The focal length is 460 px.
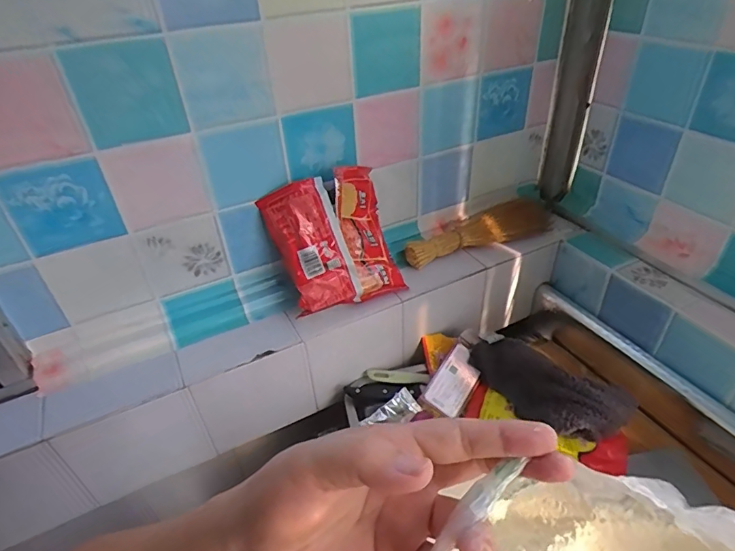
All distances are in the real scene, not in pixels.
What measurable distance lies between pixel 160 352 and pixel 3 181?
250mm

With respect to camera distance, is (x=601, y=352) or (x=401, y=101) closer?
(x=401, y=101)

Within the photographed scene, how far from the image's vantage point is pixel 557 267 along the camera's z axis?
76.9 centimetres

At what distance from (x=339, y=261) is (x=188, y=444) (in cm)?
31.7

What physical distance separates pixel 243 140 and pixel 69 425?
0.379m

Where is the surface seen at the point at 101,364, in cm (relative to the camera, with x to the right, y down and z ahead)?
(-33.1, 11.1, 57.6)

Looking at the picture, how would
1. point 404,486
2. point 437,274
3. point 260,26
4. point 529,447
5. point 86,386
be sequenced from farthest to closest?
1. point 437,274
2. point 86,386
3. point 260,26
4. point 529,447
5. point 404,486

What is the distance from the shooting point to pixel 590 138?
2.451 ft

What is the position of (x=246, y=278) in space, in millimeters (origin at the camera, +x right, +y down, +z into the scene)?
(-169, 4, 643)

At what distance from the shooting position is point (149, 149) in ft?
1.685

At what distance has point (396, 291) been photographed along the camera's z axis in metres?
0.653

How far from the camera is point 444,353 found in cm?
70.0

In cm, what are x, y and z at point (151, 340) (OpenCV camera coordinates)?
(-27.8, 8.4, 59.5)

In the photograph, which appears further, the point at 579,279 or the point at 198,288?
the point at 579,279

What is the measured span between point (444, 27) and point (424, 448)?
552 mm

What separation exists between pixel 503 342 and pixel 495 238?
172mm

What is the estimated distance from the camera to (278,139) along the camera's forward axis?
0.572m

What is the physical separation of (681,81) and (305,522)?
2.247 ft

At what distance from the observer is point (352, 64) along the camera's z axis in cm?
55.5

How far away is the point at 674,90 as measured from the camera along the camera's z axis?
607 millimetres

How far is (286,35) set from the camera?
505 mm

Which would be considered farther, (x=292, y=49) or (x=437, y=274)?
(x=437, y=274)

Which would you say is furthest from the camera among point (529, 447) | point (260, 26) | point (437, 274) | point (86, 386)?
point (437, 274)
